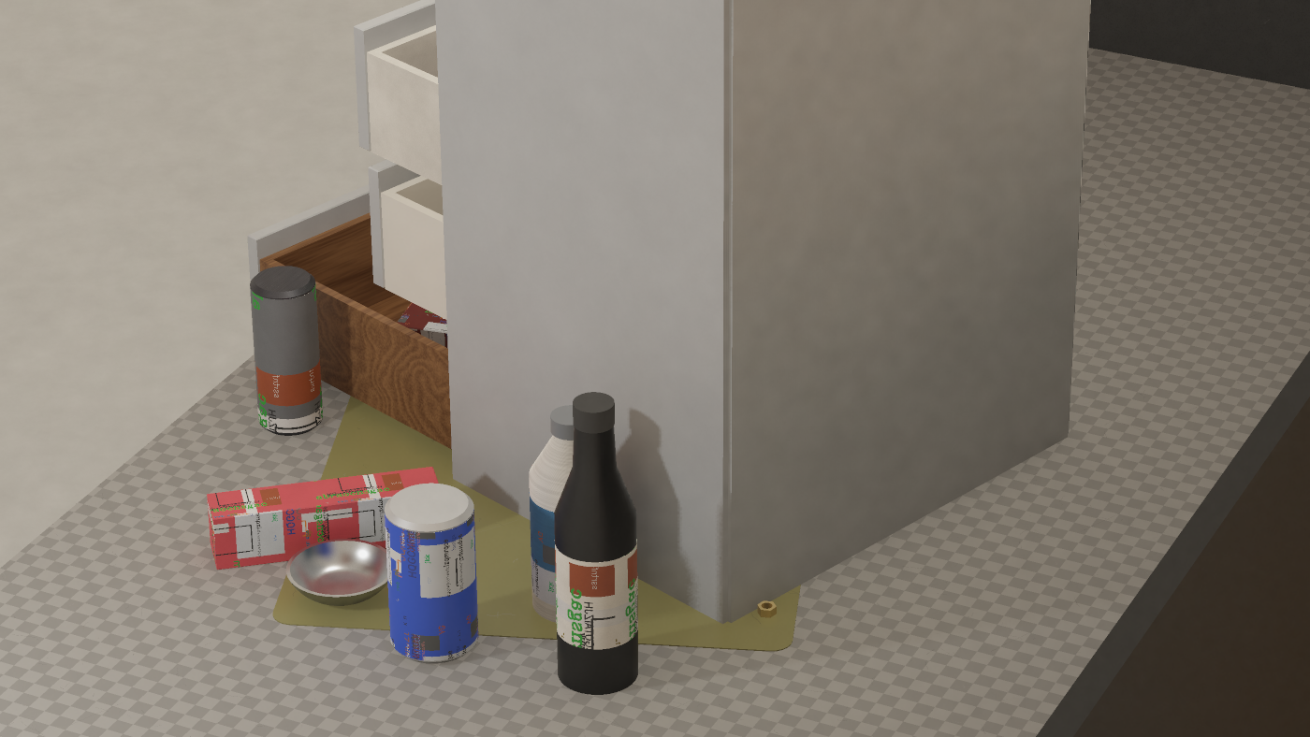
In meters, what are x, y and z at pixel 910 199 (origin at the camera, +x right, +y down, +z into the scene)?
(0.192, -0.127, 2.954)

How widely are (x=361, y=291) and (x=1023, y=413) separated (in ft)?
1.964

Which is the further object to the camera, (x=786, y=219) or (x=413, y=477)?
(x=413, y=477)

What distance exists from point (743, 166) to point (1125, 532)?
1.651 feet

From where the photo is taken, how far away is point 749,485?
115.58 inches

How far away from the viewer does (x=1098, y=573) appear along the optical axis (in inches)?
119.61

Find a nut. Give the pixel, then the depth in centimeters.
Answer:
[766,609], 298.3 centimeters

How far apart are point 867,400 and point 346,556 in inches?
16.55

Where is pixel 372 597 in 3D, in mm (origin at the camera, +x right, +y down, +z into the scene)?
(-216, 175, 3014)

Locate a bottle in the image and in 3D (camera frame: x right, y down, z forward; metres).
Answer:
(596,559), at (-0.042, 0.138, 2.840)

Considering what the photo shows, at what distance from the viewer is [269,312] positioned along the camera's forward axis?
10.407ft

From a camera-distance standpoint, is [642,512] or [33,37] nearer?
[642,512]

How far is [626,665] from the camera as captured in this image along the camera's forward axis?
2895 millimetres

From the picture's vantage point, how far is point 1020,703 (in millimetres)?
2883

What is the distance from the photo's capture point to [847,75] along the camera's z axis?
284.7cm

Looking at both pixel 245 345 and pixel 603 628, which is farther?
pixel 245 345

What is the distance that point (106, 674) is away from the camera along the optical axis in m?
2.925

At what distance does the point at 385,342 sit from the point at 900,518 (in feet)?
1.473

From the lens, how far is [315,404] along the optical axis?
322.7cm
